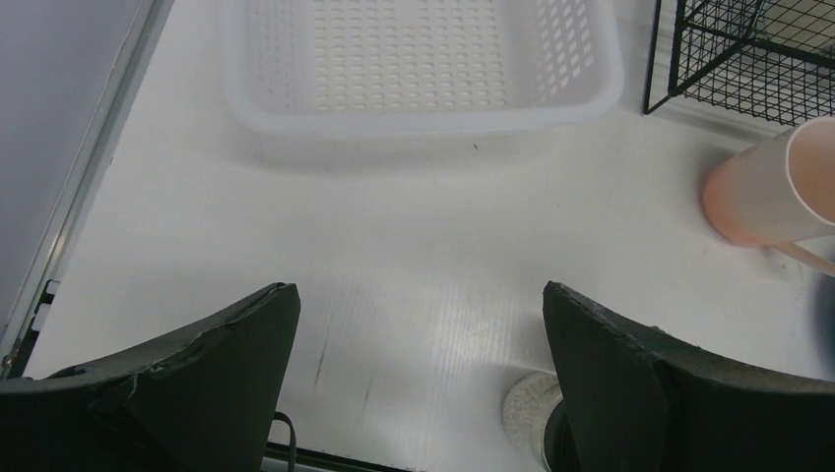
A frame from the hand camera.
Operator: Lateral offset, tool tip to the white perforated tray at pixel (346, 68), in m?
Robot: Left: 0.069 metres
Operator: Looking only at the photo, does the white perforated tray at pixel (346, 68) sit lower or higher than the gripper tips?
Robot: Higher
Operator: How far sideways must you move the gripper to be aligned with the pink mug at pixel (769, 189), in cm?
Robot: Right: 26.1 centimetres
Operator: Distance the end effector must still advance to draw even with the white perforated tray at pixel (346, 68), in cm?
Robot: 27.7 centimetres
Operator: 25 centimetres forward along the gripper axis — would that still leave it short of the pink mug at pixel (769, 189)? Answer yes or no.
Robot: No
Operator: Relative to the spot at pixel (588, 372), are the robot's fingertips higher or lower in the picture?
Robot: Higher
